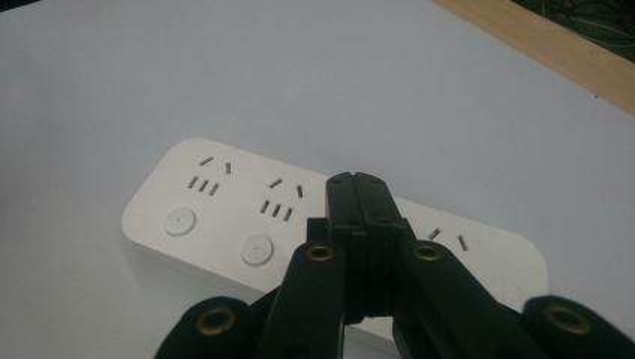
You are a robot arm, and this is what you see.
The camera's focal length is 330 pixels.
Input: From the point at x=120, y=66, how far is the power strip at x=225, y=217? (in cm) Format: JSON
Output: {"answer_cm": 19.5}
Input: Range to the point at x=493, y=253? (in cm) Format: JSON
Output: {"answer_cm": 15.3}
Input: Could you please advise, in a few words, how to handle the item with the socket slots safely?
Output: Keep it dry; grip the outer casing.
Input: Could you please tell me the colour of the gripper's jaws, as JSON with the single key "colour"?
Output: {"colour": "black"}
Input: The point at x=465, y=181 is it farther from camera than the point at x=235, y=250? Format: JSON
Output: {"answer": true}
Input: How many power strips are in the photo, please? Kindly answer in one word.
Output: One
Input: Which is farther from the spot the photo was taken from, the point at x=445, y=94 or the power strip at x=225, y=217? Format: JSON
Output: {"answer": "point at x=445, y=94"}
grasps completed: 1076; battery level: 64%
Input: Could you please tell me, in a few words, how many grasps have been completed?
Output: 1076 grasps
